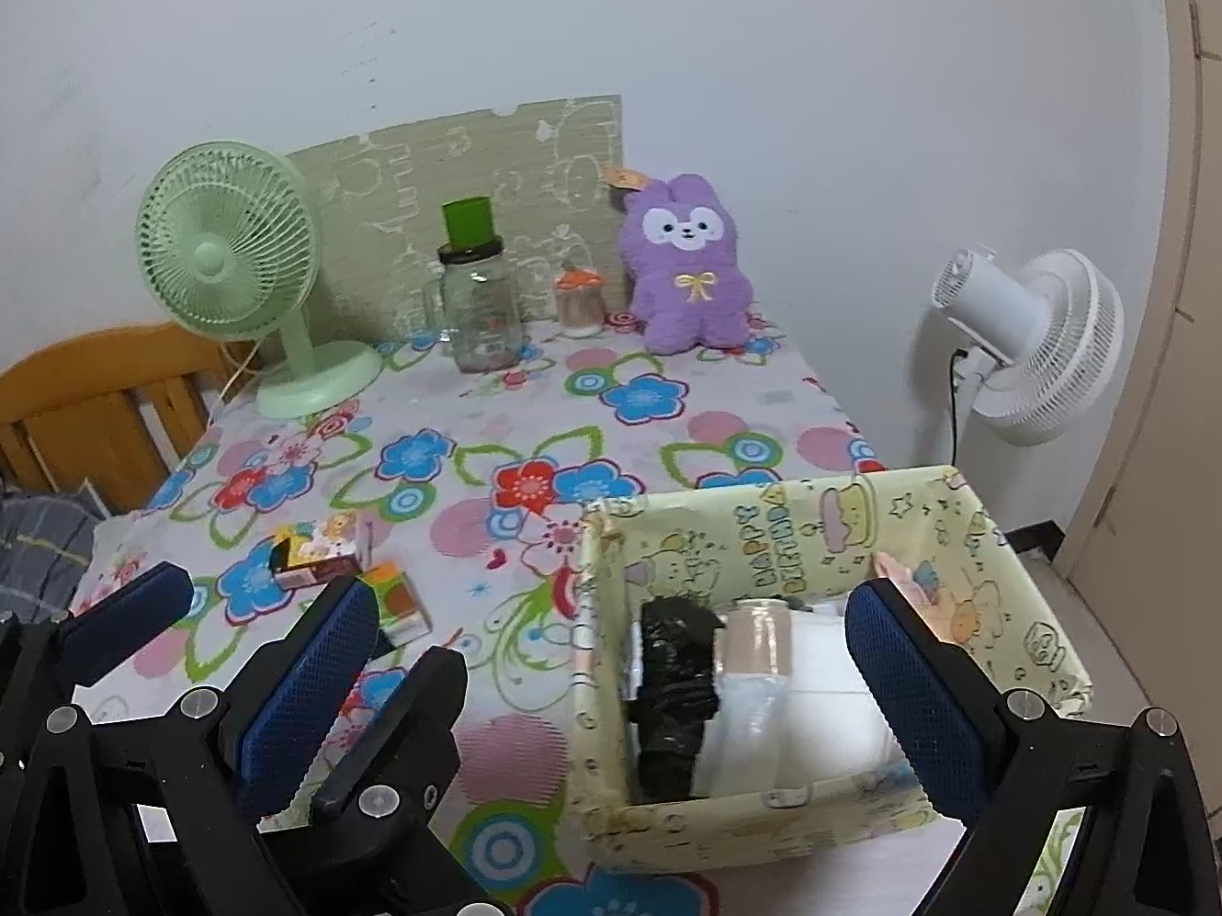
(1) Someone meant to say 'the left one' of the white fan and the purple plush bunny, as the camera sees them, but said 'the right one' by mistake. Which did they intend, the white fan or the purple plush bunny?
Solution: the purple plush bunny
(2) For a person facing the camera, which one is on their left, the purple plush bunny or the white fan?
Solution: the white fan
